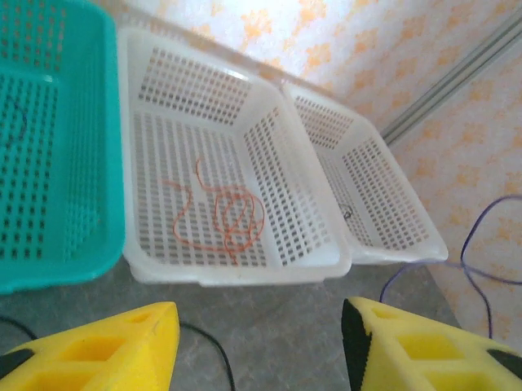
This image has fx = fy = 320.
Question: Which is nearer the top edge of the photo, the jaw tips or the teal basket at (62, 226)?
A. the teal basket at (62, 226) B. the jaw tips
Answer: A

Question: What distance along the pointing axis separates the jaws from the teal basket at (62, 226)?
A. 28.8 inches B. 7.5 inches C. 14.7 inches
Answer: B

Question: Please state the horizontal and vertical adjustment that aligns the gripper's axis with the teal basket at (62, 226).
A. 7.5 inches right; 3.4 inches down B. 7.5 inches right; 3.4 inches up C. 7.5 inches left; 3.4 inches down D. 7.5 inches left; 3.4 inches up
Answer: C

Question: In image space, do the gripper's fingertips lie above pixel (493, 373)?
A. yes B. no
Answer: A

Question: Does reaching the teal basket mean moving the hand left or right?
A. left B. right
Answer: A

